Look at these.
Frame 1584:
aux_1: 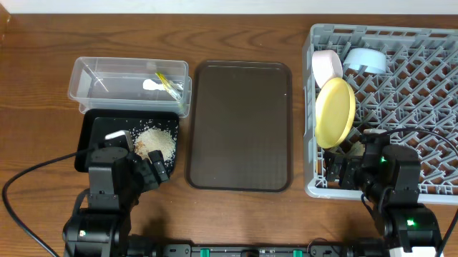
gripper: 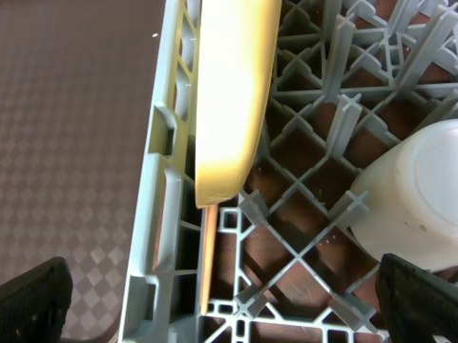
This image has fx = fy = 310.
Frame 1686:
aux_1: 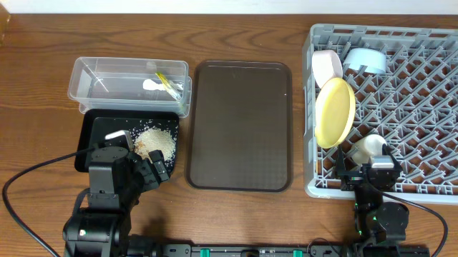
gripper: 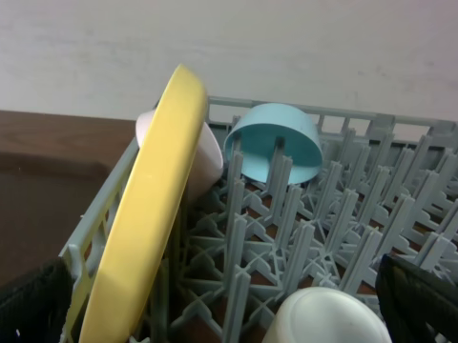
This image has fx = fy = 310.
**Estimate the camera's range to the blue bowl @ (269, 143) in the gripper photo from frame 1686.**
Somewhere near 40.9 cm.

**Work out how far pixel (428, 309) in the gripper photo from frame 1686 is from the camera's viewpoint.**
7.5 cm or so.

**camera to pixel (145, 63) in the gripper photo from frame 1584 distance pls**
It's roughly 31.2 cm from the lens.

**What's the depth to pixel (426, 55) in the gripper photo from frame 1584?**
Roughly 19.8 cm from the viewpoint.

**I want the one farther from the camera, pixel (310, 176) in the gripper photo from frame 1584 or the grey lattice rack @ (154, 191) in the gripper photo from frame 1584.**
It's pixel (310, 176) in the gripper photo from frame 1584.

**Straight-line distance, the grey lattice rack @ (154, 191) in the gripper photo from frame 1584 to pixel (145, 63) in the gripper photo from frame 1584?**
19.5 cm

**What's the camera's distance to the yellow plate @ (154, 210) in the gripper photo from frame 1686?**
Somewhere near 11.9 cm.

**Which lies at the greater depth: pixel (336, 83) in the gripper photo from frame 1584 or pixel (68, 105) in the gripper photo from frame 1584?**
Pixel (68, 105) in the gripper photo from frame 1584, by depth.

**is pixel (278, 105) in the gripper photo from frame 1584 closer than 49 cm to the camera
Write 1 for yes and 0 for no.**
1

